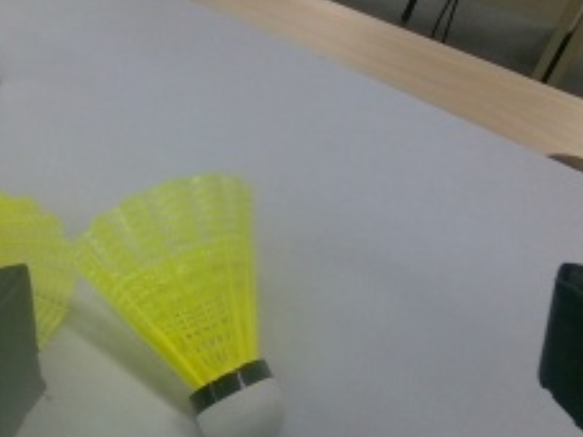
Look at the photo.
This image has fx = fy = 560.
**What depth does the camera see pixel [525, 213] at in cm?**
25.9 centimetres, roughly.

**Which one's nearer, pixel [154, 157] or pixel [372, 338]?**
It looks like pixel [372, 338] is nearer.

**From the camera's point of view, how much farther is pixel [216, 159] than pixel [469, 320] in cm?**
4.6 centimetres farther.

**Find the depth of pixel [525, 284]. Report lengths in cm.**
About 23.0 centimetres from the camera.

**Is the camera more than 19 centimetres away from pixel [354, 85]? Reply YES or NO.**
YES

**I need the actual distance from pixel [154, 157] to pixel [525, 284], not the on-screen one. Report lengths in cm.**
Roughly 16.9 centimetres in a straight line.

